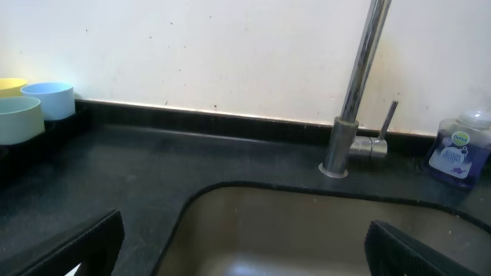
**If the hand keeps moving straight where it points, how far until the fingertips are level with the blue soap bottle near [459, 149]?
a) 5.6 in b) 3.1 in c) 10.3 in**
c)

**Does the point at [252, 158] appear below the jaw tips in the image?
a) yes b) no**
b)

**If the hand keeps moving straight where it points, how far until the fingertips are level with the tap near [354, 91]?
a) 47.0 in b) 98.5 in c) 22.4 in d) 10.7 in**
d)

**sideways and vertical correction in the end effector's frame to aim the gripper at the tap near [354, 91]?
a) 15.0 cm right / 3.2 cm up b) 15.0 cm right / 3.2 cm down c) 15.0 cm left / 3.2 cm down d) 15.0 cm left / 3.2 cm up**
b)

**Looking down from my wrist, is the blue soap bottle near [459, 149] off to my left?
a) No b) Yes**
a)

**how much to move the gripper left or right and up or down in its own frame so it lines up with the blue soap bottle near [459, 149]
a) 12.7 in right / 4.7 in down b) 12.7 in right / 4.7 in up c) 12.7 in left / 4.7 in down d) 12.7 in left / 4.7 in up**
a)

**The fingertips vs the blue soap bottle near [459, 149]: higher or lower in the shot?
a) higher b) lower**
b)

